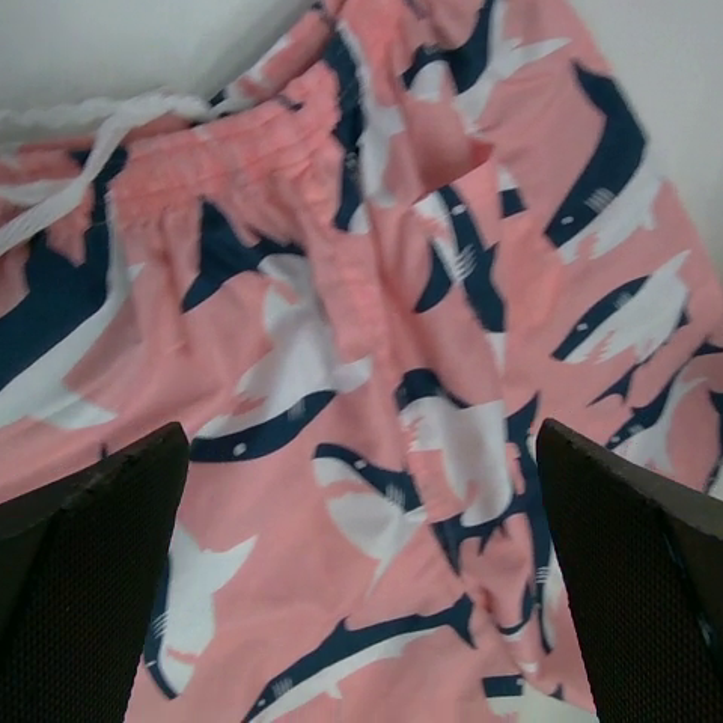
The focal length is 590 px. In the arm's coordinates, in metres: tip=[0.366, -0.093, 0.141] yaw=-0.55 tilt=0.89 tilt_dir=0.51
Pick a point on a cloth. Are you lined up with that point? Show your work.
Cloth: at (332, 271)
Going straight down, the gripper lands at: (233, 375)
Error right in the image ≈ 0.038 m
Error up in the image ≈ 0.041 m
Image right, in the arm's axes = (cos(yaw), sin(yaw)) = (cos(-0.55), sin(-0.55)) = (0.853, -0.523)
Image up, in the arm's axes = (-sin(yaw), cos(yaw)) = (0.523, 0.853)
Move = error right × image right + error up × image up = 0.038 × (0.853, -0.523) + 0.041 × (0.523, 0.853) = (0.054, 0.015) m
New position = tip + move = (0.366, -0.093) + (0.054, 0.015) = (0.420, -0.078) m
Length of the move = √(0.054² + 0.015²) = 0.056 m
Lined up (within 0.02 m)? 0.056 ≥ 0.02, so no
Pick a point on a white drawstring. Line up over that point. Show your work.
White drawstring: at (70, 198)
Going straight down, the gripper lands at: (233, 375)
Error right in the image ≈ -0.056 m
Error up in the image ≈ 0.065 m
Image right, in the arm's axes = (cos(yaw), sin(yaw)) = (cos(-0.55), sin(-0.55)) = (0.853, -0.523)
Image up, in the arm's axes = (-sin(yaw), cos(yaw)) = (0.523, 0.853)
Move = error right × image right + error up × image up = -0.056 × (0.853, -0.523) + 0.065 × (0.523, 0.853) = (-0.014, 0.085) m
New position = tip + move = (0.366, -0.093) + (-0.014, 0.085) = (0.352, -0.008) m
Length of the move = √((-0.014)² + 0.085²) = 0.086 m
Lined up before moving (within 0.02 m)? 0.086 ≥ 0.02, so no
